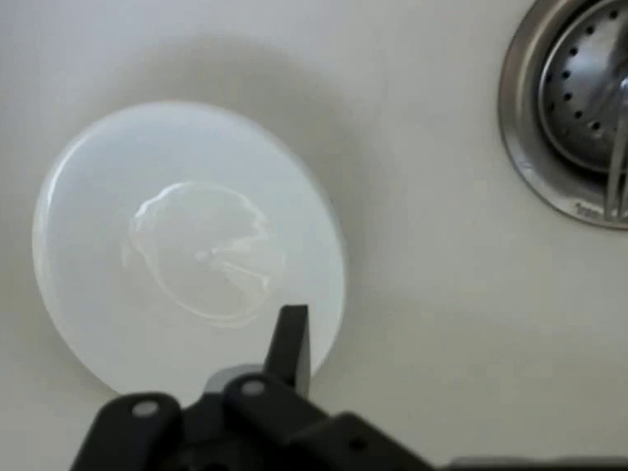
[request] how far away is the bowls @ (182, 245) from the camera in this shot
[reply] 29.1 centimetres
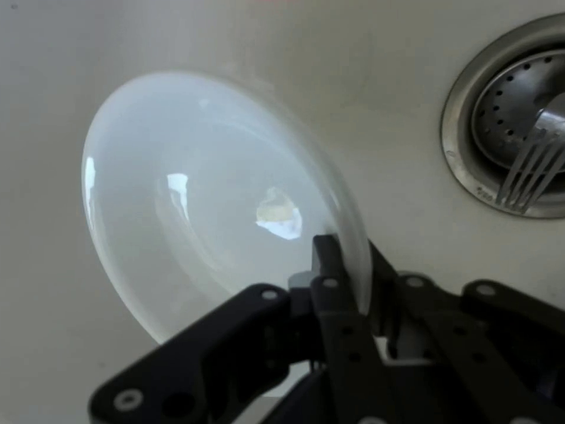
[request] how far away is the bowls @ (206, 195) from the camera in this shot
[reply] 20.4 centimetres
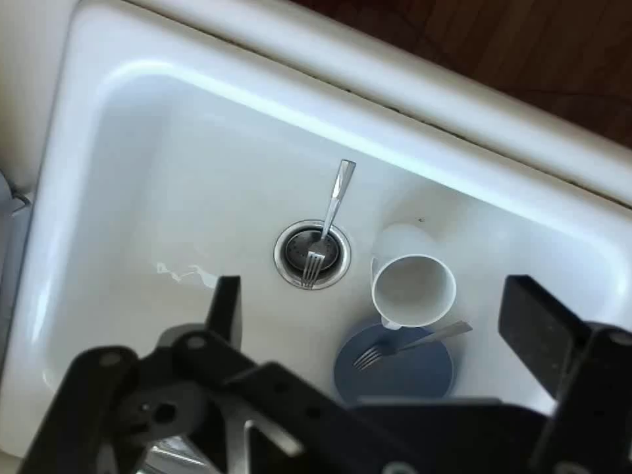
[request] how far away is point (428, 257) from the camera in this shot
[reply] 56.5 centimetres
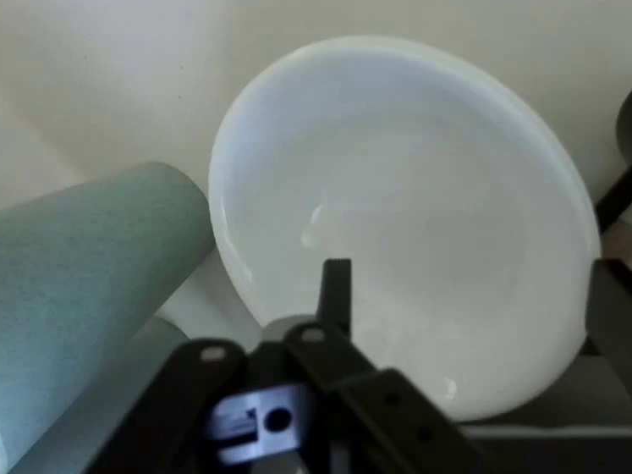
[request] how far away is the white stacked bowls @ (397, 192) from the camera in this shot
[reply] 21.0 centimetres
